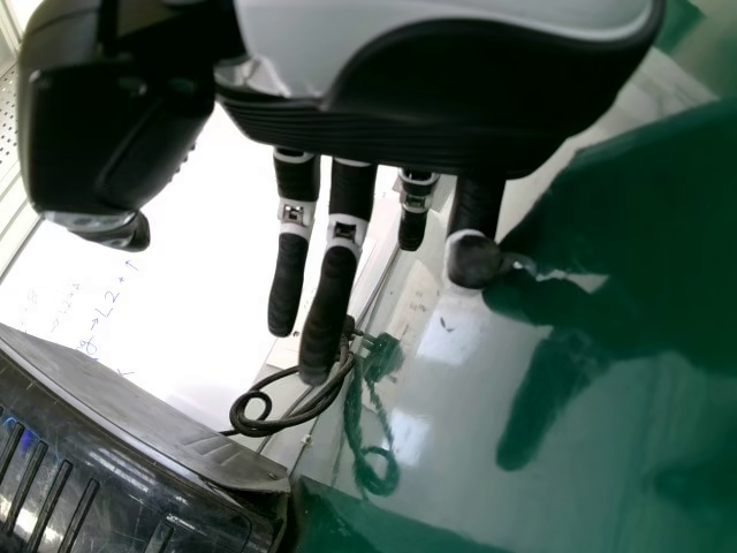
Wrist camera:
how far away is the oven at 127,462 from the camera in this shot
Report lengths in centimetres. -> Somewhere near 7.8cm.
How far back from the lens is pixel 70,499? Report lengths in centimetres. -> I'd say 6.9cm.
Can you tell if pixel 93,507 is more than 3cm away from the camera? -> Yes.
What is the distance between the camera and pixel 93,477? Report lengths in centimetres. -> Somewhere near 7.4cm.
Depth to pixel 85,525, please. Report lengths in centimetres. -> It's 6.8cm away.
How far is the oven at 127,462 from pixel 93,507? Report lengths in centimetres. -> About 1.3cm apart.
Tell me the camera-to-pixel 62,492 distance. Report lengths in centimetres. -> Somewhere near 6.9cm.
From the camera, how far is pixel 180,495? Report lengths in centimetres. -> Pixel 180,495 sits about 7.9cm away.
